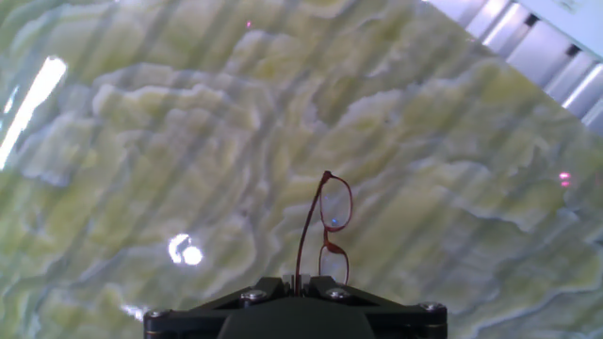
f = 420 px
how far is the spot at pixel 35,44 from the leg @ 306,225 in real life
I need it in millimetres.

That's roughly 280 mm.

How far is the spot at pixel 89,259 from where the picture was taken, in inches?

The spot at pixel 89,259 sits about 15.9 in away.

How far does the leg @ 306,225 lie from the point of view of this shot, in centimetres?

Around 37.4 cm.

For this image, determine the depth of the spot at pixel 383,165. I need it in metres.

0.357 m from the camera.

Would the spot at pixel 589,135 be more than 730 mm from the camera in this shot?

No

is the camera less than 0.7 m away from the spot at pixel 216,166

Yes

